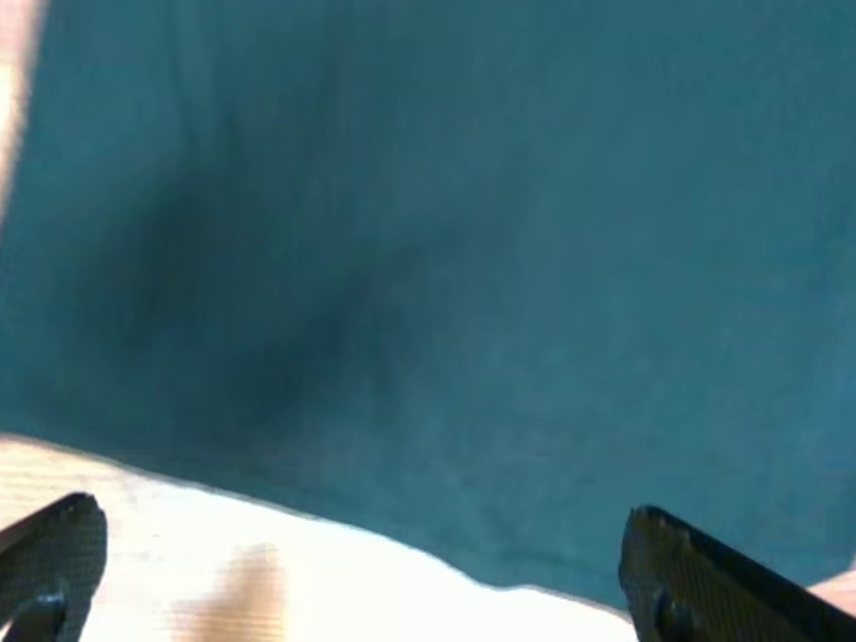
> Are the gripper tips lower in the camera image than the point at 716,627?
no
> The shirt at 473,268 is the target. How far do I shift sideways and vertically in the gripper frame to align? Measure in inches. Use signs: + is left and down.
(-2.0, 1.1)
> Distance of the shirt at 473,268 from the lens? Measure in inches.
11.1
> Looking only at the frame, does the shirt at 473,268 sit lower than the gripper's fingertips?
no
